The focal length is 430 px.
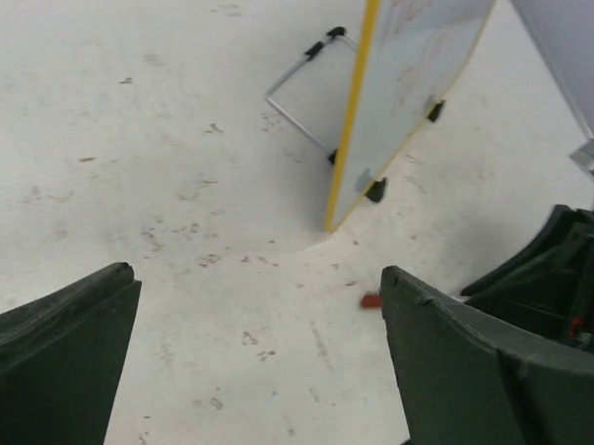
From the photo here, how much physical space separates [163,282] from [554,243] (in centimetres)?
33.7

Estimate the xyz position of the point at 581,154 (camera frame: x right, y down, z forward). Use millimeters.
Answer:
(223, -54, 347)

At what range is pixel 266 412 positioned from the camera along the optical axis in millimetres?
365

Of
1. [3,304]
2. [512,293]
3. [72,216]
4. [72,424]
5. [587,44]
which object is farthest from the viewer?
[587,44]

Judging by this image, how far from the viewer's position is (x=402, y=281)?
0.126m

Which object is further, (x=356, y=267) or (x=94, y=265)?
(x=356, y=267)

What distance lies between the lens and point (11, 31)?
1.222 feet

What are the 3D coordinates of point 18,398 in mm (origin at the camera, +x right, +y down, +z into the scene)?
(-54, 34, 78)

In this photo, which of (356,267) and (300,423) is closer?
(300,423)

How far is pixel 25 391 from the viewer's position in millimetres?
80

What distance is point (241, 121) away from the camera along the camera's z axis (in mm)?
443

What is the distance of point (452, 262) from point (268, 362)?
0.820ft

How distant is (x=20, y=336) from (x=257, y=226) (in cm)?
33.5

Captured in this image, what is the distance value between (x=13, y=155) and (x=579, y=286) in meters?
0.471

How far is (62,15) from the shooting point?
0.397 m

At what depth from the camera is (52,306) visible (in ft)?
0.318

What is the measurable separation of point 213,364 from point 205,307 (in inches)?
1.92

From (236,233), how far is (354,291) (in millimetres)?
133

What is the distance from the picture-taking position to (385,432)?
40.4cm

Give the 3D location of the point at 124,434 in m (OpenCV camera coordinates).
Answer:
(-0.132, 0.163, 0.316)

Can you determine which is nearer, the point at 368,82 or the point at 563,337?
the point at 368,82

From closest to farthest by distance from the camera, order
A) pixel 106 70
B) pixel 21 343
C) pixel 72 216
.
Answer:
pixel 21 343, pixel 72 216, pixel 106 70

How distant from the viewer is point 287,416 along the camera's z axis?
0.370 meters
